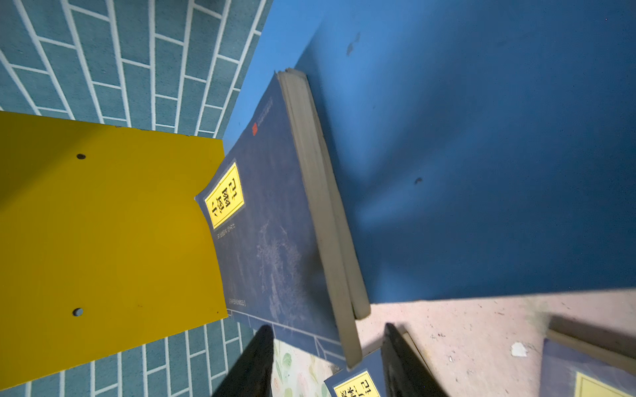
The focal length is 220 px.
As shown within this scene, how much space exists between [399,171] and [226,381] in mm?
88

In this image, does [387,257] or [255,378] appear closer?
[255,378]

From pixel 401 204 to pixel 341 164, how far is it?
3.9 centimetres

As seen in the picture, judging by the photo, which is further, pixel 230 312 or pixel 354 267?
pixel 230 312

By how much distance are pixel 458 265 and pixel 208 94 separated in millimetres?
511

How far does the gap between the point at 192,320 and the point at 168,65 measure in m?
0.38

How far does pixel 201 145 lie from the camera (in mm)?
277

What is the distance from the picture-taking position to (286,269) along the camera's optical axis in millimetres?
122

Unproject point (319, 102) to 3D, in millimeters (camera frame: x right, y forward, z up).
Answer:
(-2, 127, 56)

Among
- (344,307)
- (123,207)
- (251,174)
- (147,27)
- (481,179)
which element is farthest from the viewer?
(147,27)

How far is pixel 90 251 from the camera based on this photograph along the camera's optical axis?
19.1 centimetres

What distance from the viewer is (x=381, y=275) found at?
0.10 meters

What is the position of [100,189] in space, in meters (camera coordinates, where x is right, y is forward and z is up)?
(-0.208, 0.208, 0.016)

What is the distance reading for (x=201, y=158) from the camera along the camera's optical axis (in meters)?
0.27

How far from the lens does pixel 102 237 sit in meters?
0.20

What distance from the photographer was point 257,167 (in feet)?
0.46

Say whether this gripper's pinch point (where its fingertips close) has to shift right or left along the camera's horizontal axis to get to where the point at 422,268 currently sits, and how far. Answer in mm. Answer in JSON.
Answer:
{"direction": "right", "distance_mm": 38}

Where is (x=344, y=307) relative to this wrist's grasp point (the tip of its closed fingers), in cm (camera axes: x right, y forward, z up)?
(1.0, 0.0, 1.1)

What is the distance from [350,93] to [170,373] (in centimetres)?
68.6

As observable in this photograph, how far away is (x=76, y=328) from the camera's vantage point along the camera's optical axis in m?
0.17

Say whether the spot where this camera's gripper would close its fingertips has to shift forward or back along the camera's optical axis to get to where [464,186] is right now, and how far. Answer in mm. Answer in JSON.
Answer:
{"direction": "back", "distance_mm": 23}

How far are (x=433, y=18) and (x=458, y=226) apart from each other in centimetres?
6.6

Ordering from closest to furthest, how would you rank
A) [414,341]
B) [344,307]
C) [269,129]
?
[344,307] < [269,129] < [414,341]

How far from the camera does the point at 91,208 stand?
200 millimetres

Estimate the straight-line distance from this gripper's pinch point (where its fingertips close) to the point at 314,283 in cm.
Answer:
2.0

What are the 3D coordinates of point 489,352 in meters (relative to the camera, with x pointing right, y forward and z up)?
(0.141, 0.191, -0.115)

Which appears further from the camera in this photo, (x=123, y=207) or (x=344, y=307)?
(x=123, y=207)
